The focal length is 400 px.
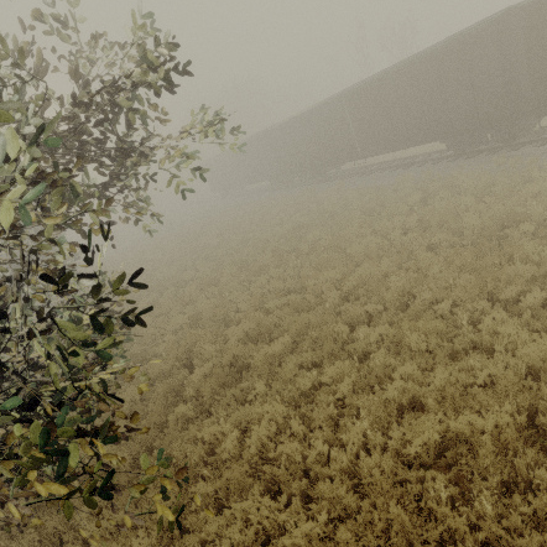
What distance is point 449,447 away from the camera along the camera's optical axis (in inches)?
198

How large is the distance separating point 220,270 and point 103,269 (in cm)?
2033

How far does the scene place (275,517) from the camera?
4836 mm

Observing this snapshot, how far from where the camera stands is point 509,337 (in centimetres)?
626

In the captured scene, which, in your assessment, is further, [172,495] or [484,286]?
[484,286]

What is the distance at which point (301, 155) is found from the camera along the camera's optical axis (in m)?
28.5

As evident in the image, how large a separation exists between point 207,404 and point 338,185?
19199 millimetres

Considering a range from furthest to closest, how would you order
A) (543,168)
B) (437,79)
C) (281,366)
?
(437,79) → (543,168) → (281,366)

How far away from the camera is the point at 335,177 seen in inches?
1098

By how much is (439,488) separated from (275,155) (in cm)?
3002

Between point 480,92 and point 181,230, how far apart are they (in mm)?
28832

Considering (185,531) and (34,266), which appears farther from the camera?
(185,531)

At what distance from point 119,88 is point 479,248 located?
9.04m

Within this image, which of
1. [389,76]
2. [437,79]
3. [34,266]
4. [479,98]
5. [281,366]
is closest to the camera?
[34,266]

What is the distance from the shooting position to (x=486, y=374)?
5.61 metres

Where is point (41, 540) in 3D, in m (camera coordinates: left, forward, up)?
(3.70, 6.53, -4.30)

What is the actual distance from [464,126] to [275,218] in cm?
1160

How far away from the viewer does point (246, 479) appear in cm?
566

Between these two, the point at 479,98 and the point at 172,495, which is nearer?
the point at 172,495

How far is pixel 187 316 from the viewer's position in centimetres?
1354

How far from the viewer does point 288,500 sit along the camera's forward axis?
5.51m

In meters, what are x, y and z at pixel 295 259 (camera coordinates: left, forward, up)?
(-0.88, 15.05, 0.52)
